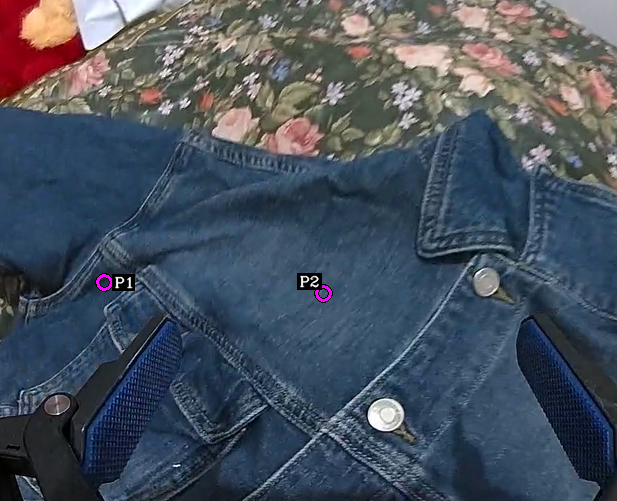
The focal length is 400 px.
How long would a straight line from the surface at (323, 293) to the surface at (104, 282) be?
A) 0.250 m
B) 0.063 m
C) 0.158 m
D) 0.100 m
C
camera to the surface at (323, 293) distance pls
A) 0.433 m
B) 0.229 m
B
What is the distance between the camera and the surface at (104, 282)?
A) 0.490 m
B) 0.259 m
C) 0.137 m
B
